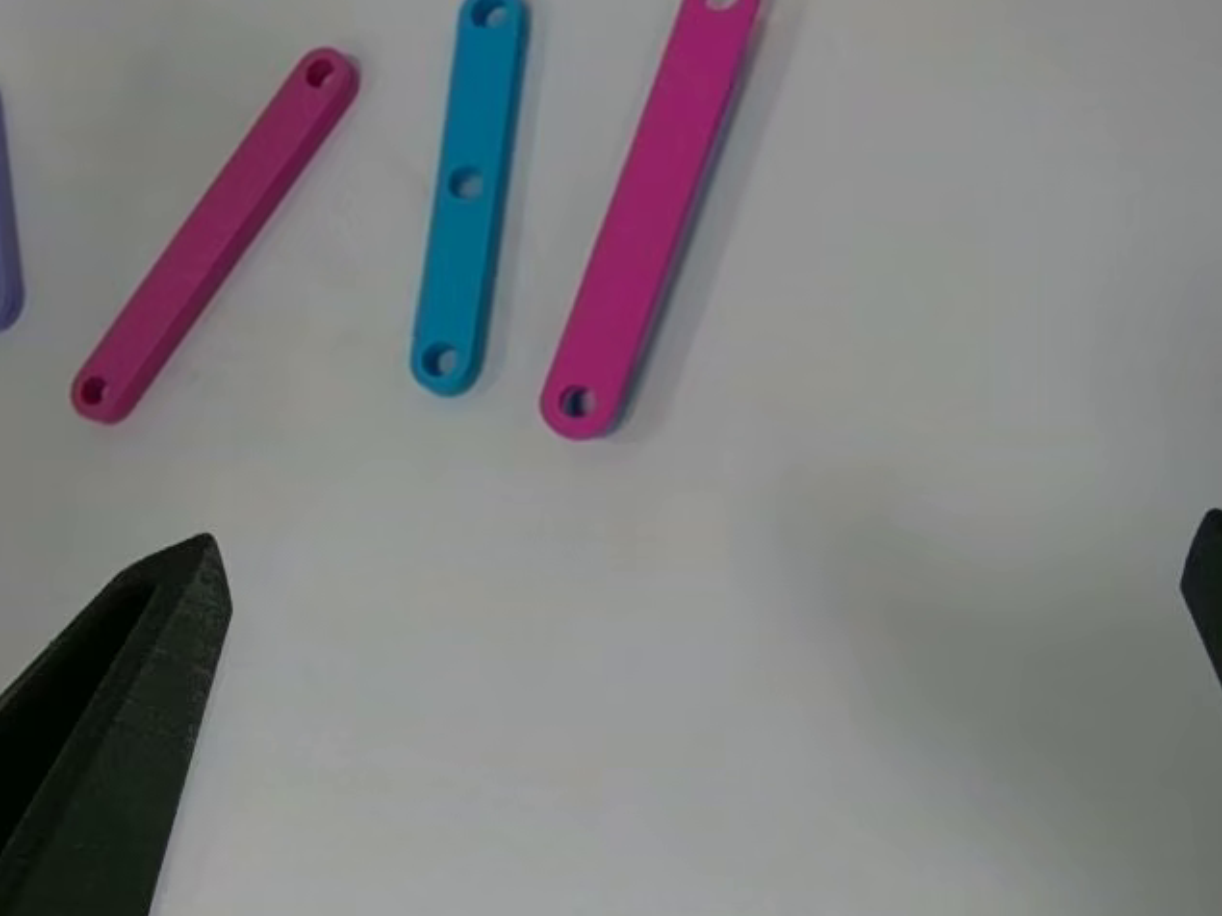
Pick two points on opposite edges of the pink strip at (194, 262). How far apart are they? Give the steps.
Real span: about 12.9 cm
Edge pixels: (85, 417), (343, 55)
Span in the image = sqrt((343 - 85)^2 + (417 - 55)^2) = 445 px
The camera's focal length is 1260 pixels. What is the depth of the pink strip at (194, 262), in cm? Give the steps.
Distance = focal length * real span / span in the image = 1260 * 12.9 / 445 = 36.5 cm
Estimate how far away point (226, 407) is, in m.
0.358
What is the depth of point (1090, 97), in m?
0.303
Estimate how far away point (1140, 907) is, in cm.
26.8
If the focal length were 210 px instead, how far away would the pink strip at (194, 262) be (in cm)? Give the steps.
Distance = focal length * real span / span in the image = 210 * 12.9 / 445 = 6.1 cm
